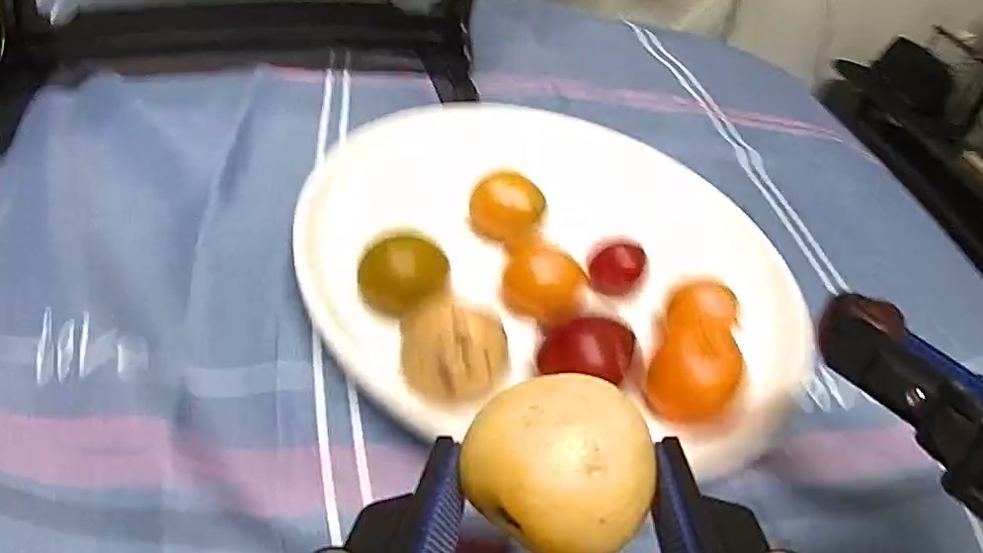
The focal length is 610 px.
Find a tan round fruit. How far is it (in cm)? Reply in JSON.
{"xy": [560, 471], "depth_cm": 10.8}
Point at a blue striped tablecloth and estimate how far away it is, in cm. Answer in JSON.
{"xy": [60, 301], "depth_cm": 20.7}
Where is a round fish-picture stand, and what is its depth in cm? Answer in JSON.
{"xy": [275, 30], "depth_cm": 37.0}
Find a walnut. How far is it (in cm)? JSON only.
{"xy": [452, 351], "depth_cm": 21.7}
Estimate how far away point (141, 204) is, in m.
0.264
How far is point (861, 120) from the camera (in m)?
1.203
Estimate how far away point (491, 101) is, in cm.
42.9
